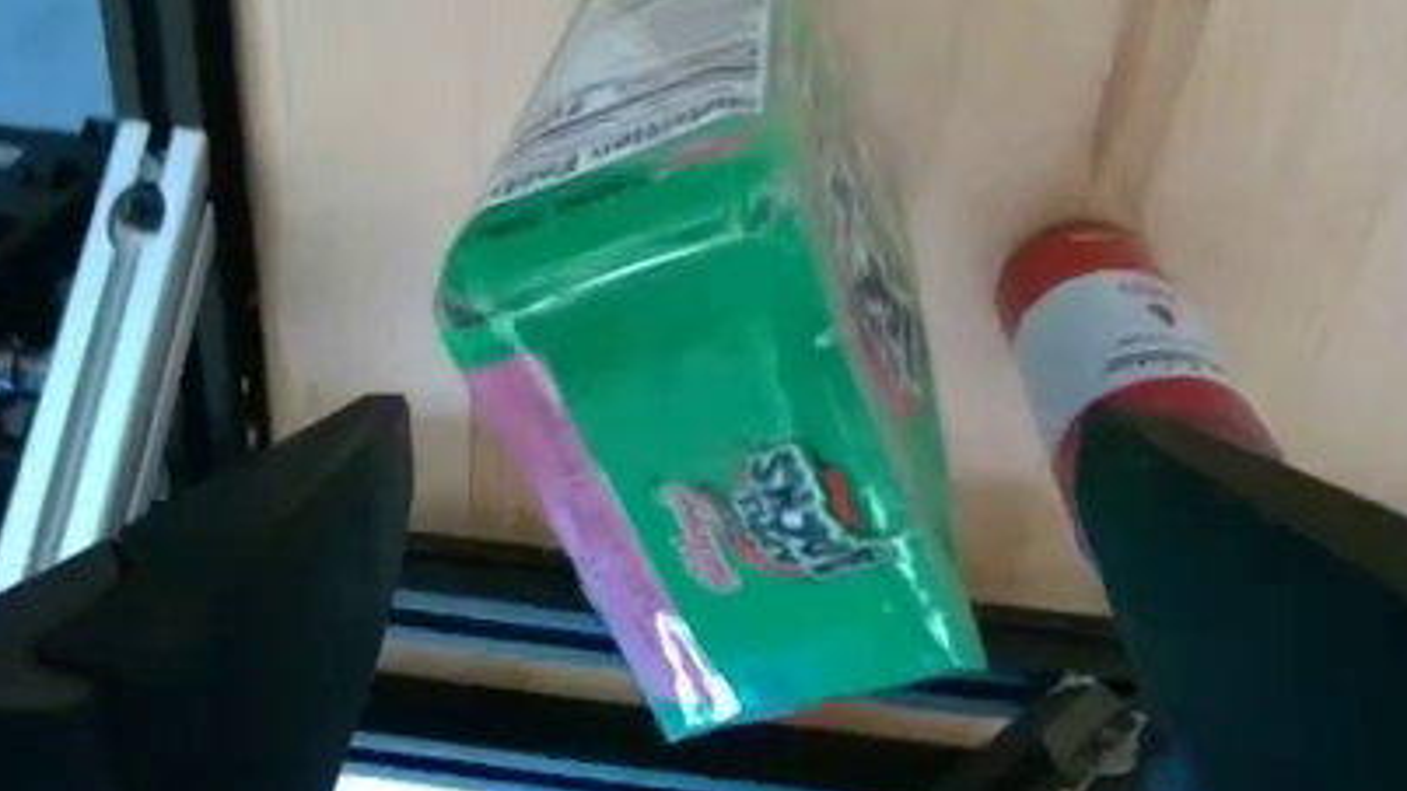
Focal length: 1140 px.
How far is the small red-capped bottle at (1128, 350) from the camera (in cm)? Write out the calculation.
Actual size ~ 3.3 cm
Edges: (1027, 386), (1202, 325)
Size in the image = sqrt((1202 - 1027)**2 + (386 - 325)**2) = 185 px
Depth = focal length * actual size / size in the image = 1140 * 3.3 / 185 = 20.3 cm
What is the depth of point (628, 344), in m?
0.12
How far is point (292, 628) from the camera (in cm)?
7.9
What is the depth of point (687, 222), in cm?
11.4
